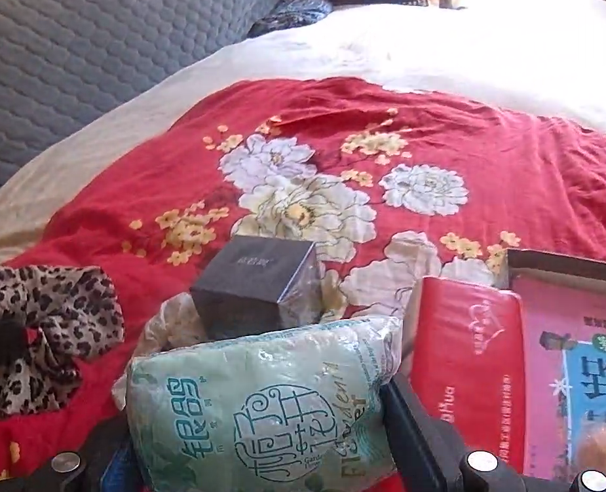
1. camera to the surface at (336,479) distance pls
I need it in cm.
9.1 centimetres
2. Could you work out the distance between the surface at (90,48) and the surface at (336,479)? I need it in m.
0.976 metres
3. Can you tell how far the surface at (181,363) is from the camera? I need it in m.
0.087 metres
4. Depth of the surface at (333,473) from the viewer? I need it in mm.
90 millimetres
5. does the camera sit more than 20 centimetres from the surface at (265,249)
yes
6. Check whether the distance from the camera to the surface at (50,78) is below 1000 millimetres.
yes
